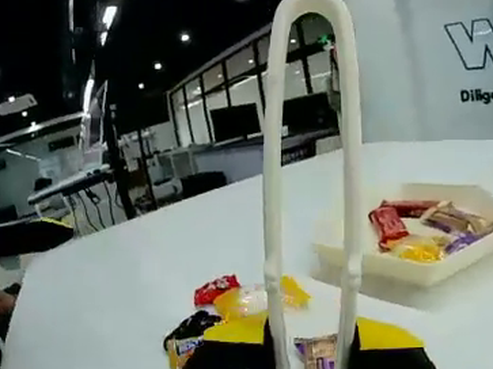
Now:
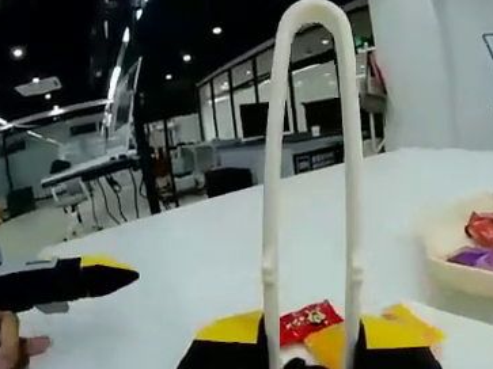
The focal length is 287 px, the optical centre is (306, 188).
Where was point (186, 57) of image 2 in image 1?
[157, 65]
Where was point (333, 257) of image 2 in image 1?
[257, 244]
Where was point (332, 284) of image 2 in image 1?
[249, 264]
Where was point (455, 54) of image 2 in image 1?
[418, 46]
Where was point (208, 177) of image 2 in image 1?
[184, 182]
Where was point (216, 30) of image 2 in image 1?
[184, 37]
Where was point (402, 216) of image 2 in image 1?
[327, 208]
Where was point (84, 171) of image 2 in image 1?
[65, 187]
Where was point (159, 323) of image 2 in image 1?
[125, 299]
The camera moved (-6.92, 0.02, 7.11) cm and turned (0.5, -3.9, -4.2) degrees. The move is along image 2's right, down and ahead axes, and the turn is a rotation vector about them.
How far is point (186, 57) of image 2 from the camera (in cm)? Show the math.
Same point in image 1: (157, 65)
Lens distortion: too large to triangulate
Depth ≈ 466.1 cm
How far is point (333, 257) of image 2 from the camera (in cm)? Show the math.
Same point in image 1: (257, 244)
Lens distortion: small
Corrected for the turn = (257, 244) rotated by (-0.5, 3.9, 4.2) degrees = (273, 243)
Disparity in x = 273 - 333 = -60 px
Pixels from centre = 273 - 306 = -33 px
Depth = (focal length · move right - pixels from centre · move ahead) / disparity = (287 · (-6.92) - (-33) · 7.11) / (-60) = (-1986.04 - (-234.63)) / (-60) = -1751.41 / (-60) = 29.2 cm
